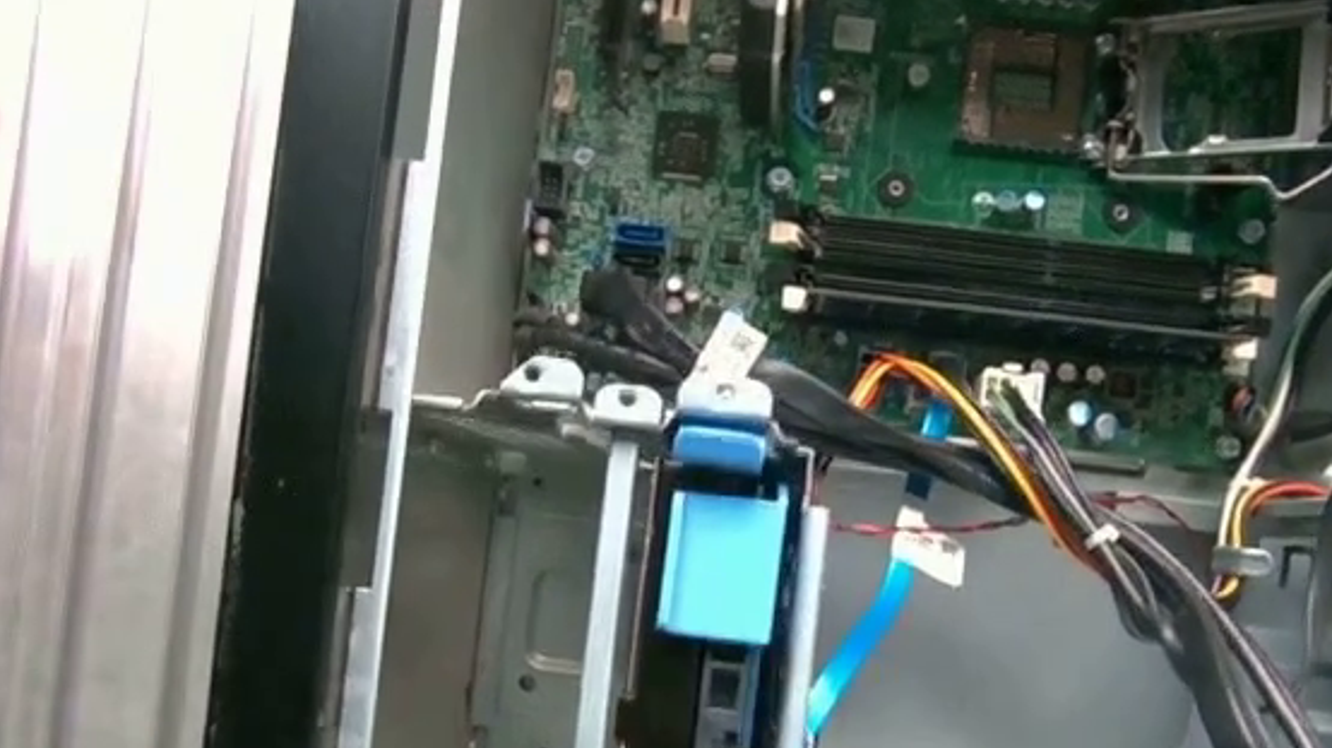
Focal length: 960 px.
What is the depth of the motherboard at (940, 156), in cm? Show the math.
Real size ≈ 24.3 cm
Endpoints: (545, 98), (1273, 205)
Size in the image = √((1273 − 545)² + (205 − 98)²) = 736 px
Depth = focal length × real size / size in the image = 960 × 24.3 / 736 = 31.7 cm
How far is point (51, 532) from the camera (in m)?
0.343
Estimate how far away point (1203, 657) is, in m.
0.230
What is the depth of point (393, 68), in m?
0.163
